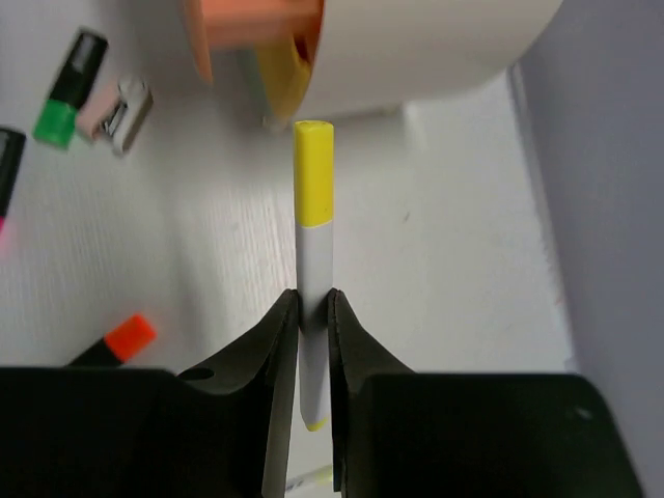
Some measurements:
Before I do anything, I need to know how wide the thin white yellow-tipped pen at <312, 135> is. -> Just about 12 millimeters.
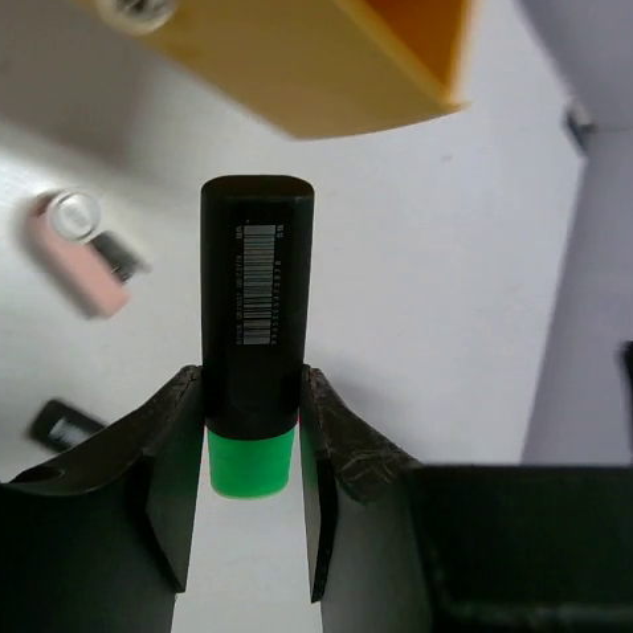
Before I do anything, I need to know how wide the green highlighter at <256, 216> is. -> Just about 26 millimeters.
